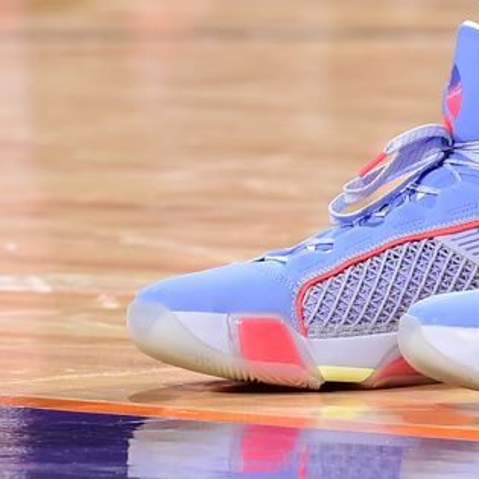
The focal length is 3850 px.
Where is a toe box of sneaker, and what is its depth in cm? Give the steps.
Position in the image: (227, 291)
Opposite edges: (136, 295), (292, 291)
Apparent size = √((292 - 136)² + (295 - 291)²) = 156 px
Physical size ≈ 8.8 cm
Distance = focal length × physical size / apparent size = 3850 × 8.8 / 156 = 217.2 cm
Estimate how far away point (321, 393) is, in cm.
218.7
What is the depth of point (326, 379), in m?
2.182
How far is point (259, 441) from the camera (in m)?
2.009
